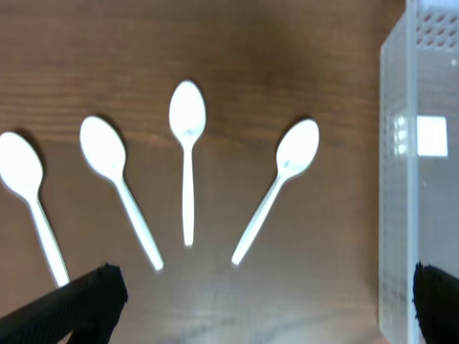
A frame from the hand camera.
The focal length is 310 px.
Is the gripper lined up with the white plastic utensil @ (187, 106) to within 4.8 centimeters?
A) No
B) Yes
A
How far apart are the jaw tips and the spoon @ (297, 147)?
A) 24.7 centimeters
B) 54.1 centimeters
A
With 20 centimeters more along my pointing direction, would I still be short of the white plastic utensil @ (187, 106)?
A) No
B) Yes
B
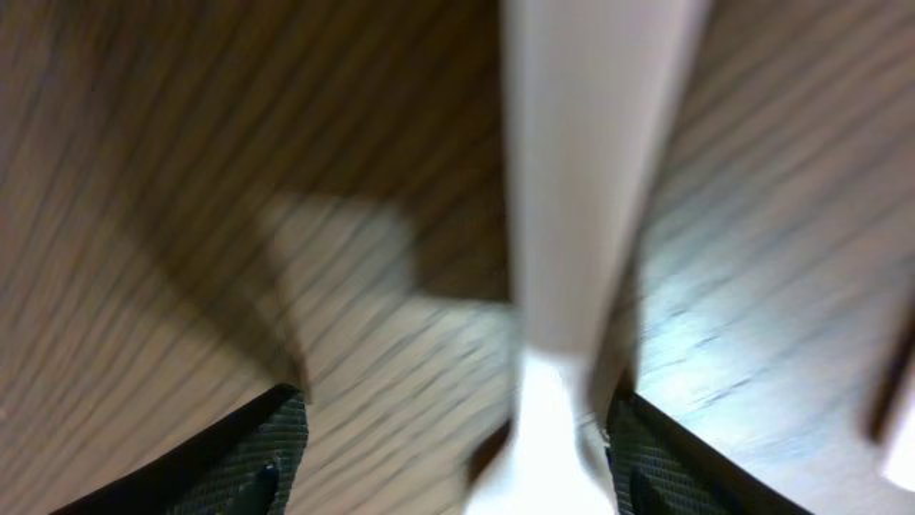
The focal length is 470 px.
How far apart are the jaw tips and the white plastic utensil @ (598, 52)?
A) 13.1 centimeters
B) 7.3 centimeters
B
